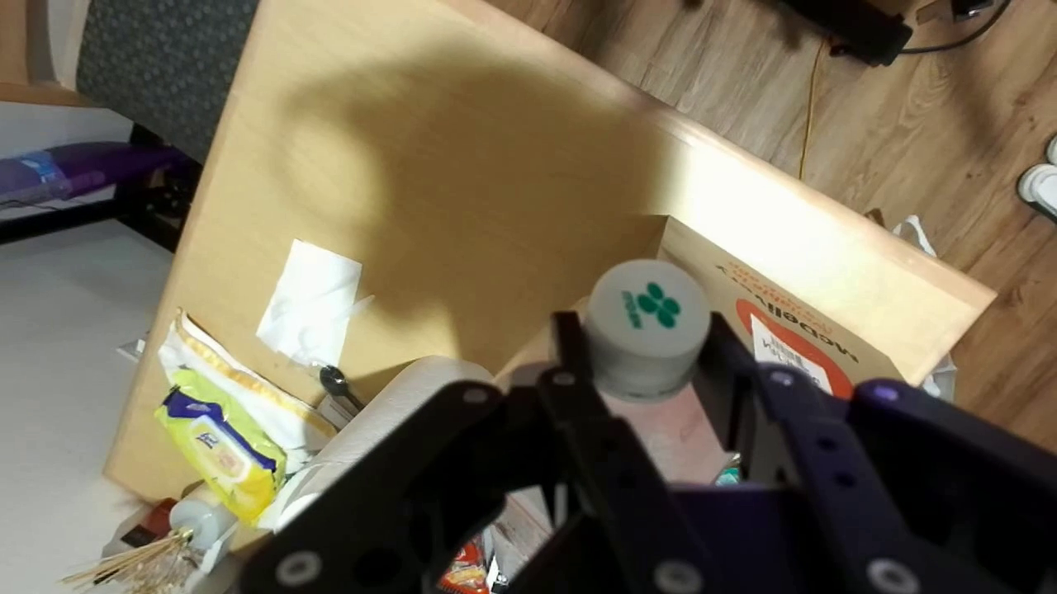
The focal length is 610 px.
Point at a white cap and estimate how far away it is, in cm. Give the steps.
Position in the image: (647, 306)
Opposite edges: (624, 397), (663, 262)
Span in the image = √((663 - 624)² + (397 - 262)²) = 141 px
Real span ≈ 3.8 cm
Depth = focal length · real span / span in the image = 610 · 3.8 / 141 = 16.4 cm
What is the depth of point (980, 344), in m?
1.38
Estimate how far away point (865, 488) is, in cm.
8.7
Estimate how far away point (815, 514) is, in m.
0.08
